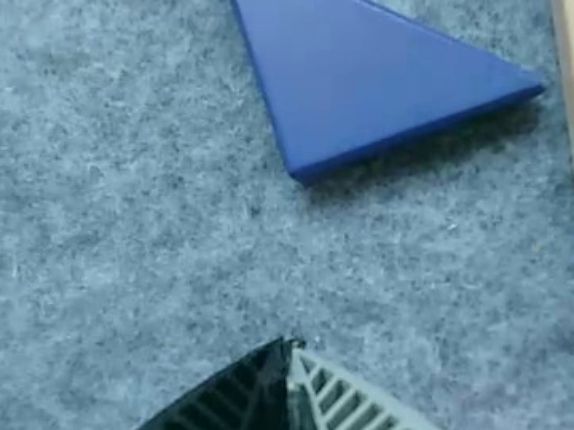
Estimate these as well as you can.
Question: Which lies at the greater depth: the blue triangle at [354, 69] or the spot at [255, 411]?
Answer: The blue triangle at [354, 69]

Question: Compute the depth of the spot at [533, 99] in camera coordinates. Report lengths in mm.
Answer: Approximately 129 mm

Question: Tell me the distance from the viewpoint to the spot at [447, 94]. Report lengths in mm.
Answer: Approximately 122 mm

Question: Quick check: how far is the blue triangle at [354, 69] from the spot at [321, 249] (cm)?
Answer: Approximately 3 cm

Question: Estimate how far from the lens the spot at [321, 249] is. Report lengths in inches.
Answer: Approximately 5 in

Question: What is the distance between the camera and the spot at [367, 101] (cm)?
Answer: Approximately 12 cm

